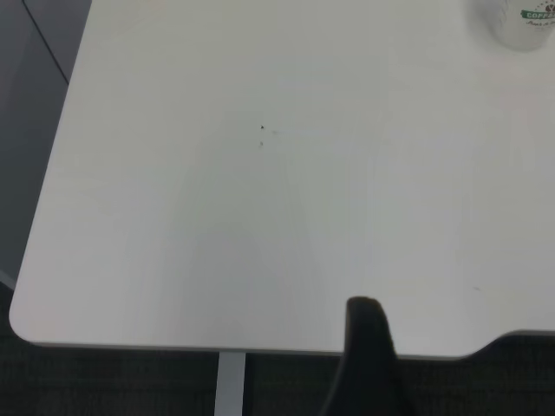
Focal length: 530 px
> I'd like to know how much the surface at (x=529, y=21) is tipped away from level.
approximately 88 degrees
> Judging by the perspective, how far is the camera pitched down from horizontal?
approximately 62 degrees
